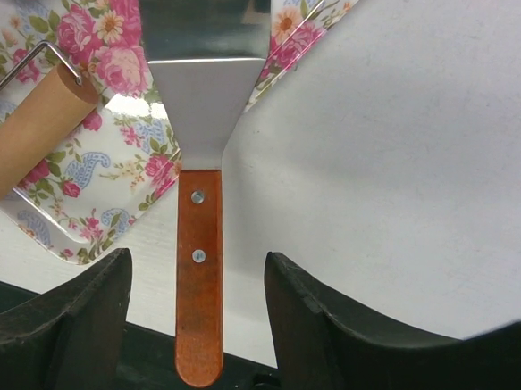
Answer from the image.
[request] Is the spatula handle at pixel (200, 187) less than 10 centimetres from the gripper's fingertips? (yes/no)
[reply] yes
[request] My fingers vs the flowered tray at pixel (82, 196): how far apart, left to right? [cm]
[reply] Roughly 8.2 centimetres left for the flowered tray at pixel (82, 196).
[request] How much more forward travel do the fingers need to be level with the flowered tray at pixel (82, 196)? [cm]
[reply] Something like 10.0 centimetres.
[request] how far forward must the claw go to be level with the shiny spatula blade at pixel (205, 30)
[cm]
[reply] 13.0 centimetres in the pointing direction.
